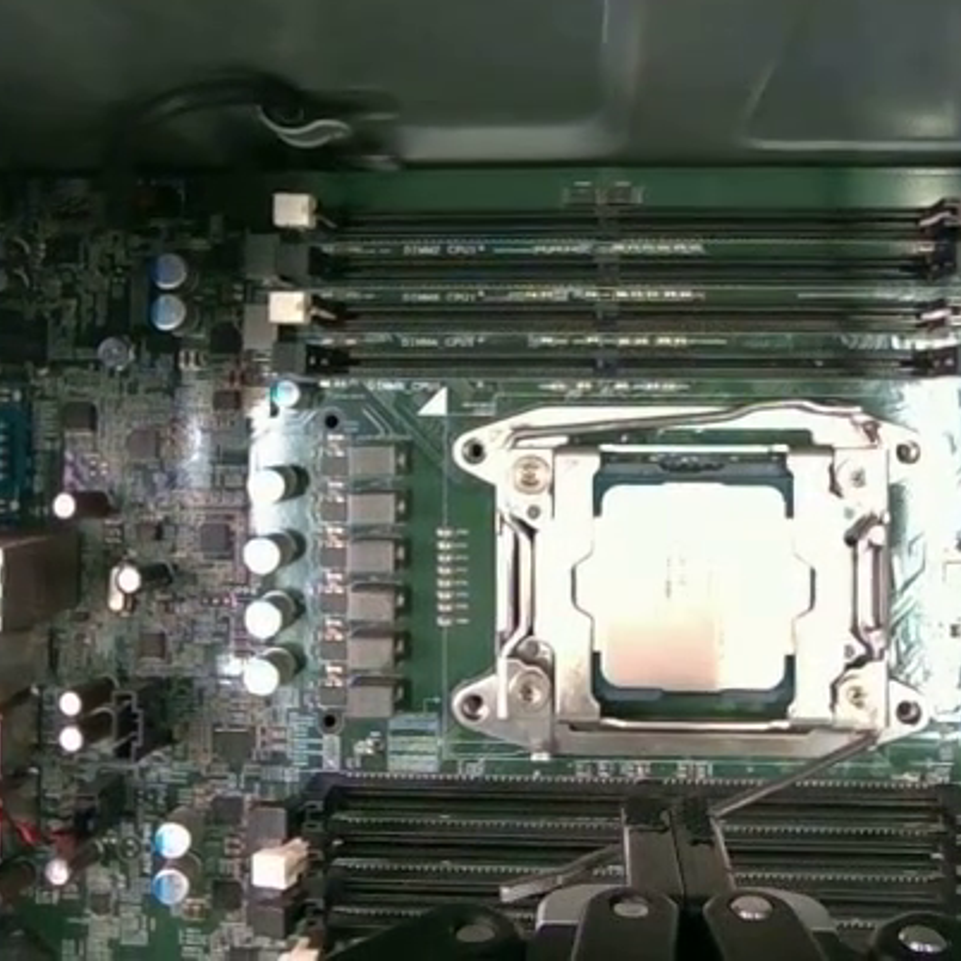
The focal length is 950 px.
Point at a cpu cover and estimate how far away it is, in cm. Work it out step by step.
Location: (531, 591)
Edge pixels: (498, 583), (890, 583)
Size in the image = 890 − 498 = 392 px
True size ≈ 8.3 cm
Depth = focal length × true size / size in the image = 950 × 8.3 / 392 = 20.1 cm
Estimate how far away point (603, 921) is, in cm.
9.8
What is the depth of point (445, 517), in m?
0.21
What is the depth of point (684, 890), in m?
0.11
